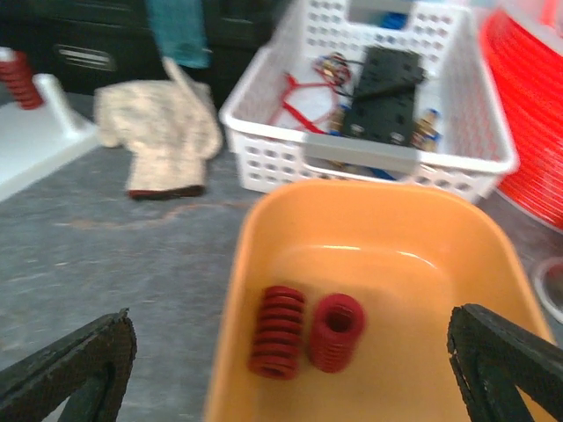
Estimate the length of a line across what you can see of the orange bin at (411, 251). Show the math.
True span ≈ 16.3 cm
Edges: (226, 301), (534, 301)
Span in pixels = 534 - 226 = 308 px
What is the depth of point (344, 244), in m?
0.27
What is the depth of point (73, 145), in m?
0.33
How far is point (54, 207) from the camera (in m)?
0.29
